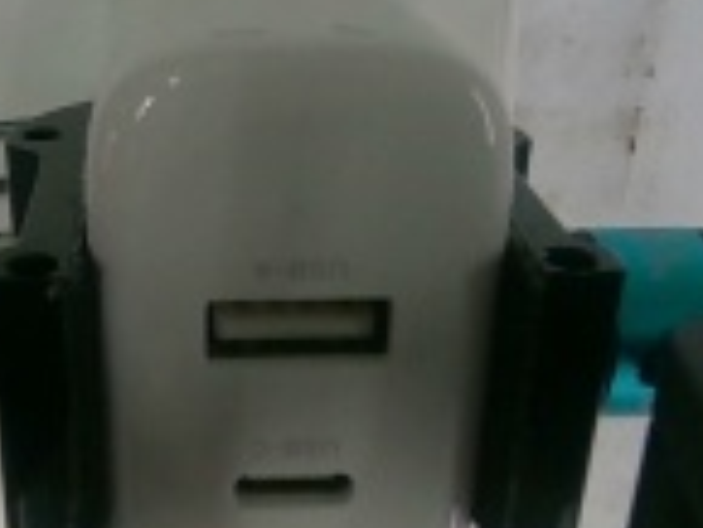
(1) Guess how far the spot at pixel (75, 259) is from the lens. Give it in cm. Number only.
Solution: 7.6
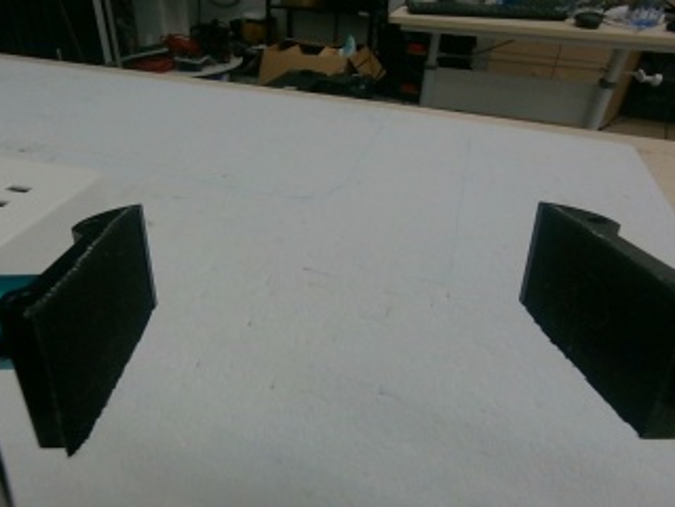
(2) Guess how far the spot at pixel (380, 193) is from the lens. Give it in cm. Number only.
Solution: 28.8
